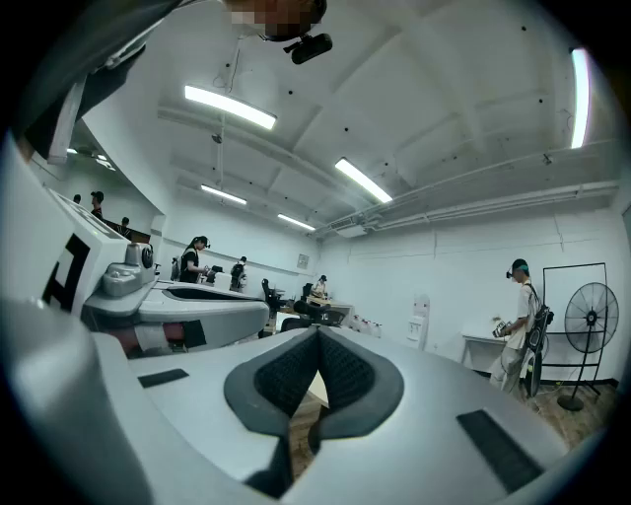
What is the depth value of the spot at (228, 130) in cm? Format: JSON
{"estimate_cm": 204}
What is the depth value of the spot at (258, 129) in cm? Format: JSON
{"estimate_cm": 216}
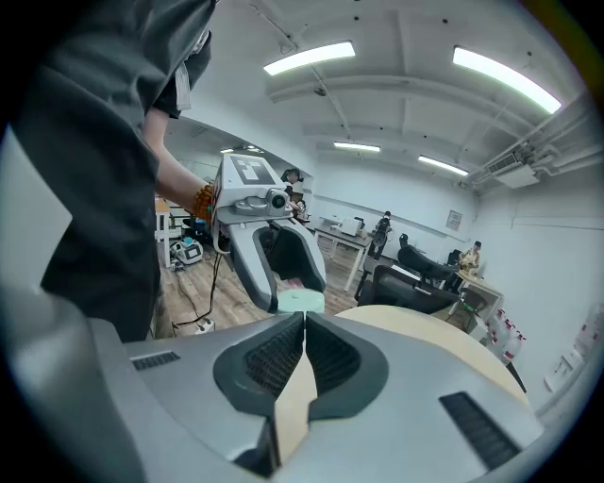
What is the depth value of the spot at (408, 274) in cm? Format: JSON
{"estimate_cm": 63}
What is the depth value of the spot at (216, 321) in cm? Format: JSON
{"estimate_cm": 104}
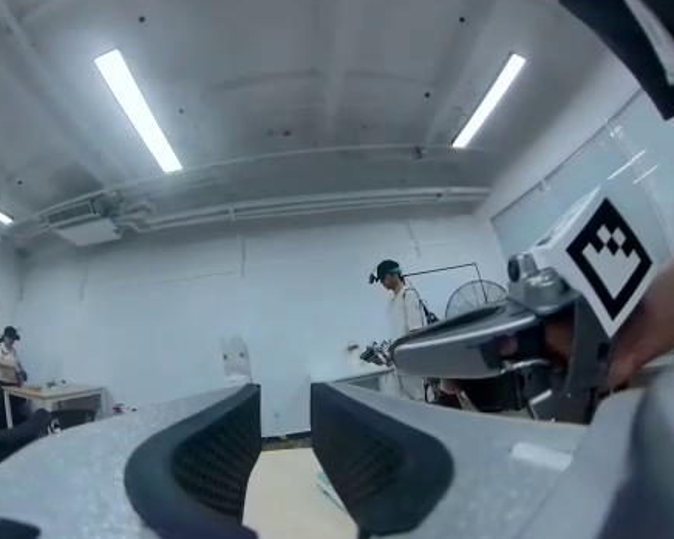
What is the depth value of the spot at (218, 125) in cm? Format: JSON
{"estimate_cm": 233}
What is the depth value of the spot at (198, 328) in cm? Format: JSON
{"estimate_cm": 247}
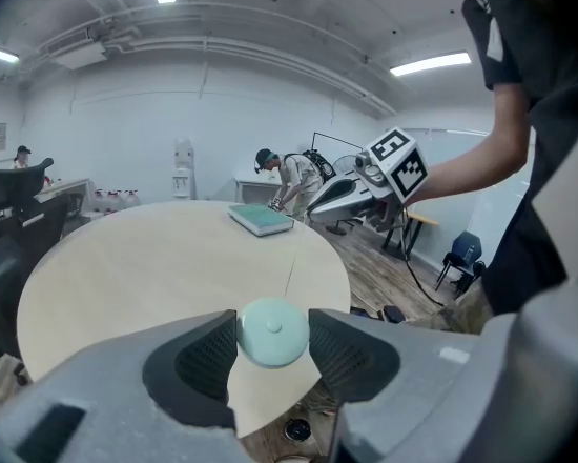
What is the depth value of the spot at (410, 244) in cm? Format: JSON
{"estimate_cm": 238}
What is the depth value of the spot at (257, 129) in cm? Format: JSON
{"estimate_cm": 245}
